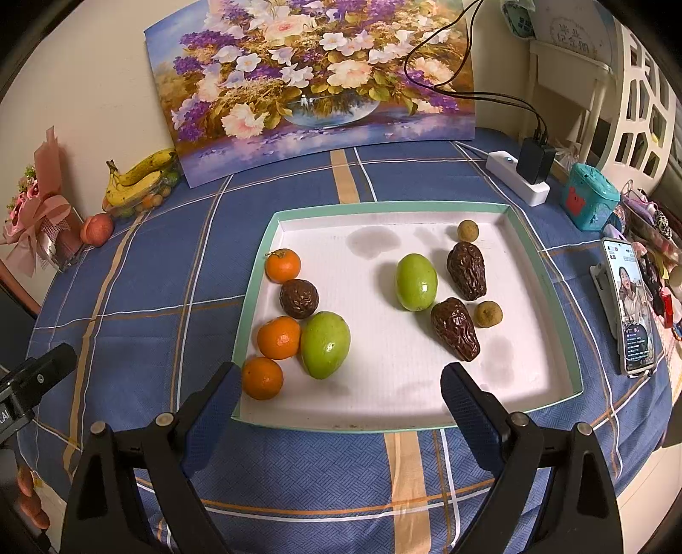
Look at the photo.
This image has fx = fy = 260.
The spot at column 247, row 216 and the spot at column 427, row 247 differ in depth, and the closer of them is the spot at column 427, row 247.
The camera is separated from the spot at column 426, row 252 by twenty-seven centimetres.
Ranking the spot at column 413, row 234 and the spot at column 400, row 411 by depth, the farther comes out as the spot at column 413, row 234.
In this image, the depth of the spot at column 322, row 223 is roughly thirty centimetres.
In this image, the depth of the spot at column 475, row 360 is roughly twenty centimetres.
